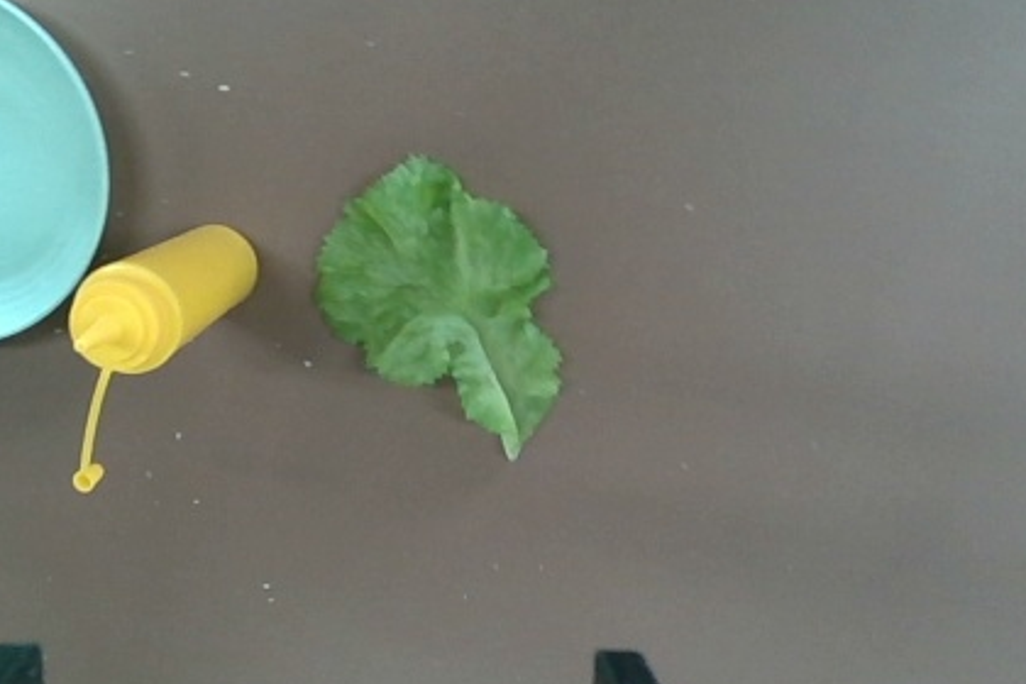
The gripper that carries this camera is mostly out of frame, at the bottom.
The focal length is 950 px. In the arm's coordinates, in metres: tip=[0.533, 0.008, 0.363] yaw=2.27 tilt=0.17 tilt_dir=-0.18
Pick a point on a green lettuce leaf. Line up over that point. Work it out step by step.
Green lettuce leaf: pixel (436, 274)
Where the gripper would land: (448, 294)
Gap right in the image ≈ -0.007 m
Gap up in the image ≈ 0.011 m
Image right, in the arm's axes = (cos(yaw), sin(yaw)) = (cos(2.27), sin(2.27)) = (-0.644, 0.765)
Image up, in the arm's axes = (-sin(yaw), cos(yaw)) = (-0.765, -0.644)
Move = gap right × image right + gap up × image up = -0.007 × (-0.644, 0.765) + 0.011 × (-0.765, -0.644) = (-0.004, -0.012) m
Goal = tip + move = (0.533, 0.008) + (-0.004, -0.012) = (0.529, -0.004) m
Length of the move = √((-0.004)² + (-0.012)²) = 0.013 m
Lined up already (within 0.02 m)? 0.013 < 0.02, so yes
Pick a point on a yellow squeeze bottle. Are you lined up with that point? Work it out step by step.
Yellow squeeze bottle: pixel (142, 306)
Where the gripper would land: (448, 294)
Gap right in the image ≈ -0.115 m
Gap up in the image ≈ 0.020 m
Image right, in the arm's axes = (cos(yaw), sin(yaw)) = (cos(2.27), sin(2.27)) = (-0.644, 0.765)
Image up, in the arm's axes = (-sin(yaw), cos(yaw)) = (-0.765, -0.644)
Move = gap right × image right + gap up × image up = -0.115 × (-0.644, 0.765) + 0.020 × (-0.765, -0.644) = (0.059, -0.101) m
Goal = tip + move = (0.533, 0.008) + (0.059, -0.101) = (0.592, -0.093) m
Length of the move = √(0.059² + (-0.101)²) = 0.117 m
Lined up (within 0.02 m)? 0.117 ≥ 0.02, so no
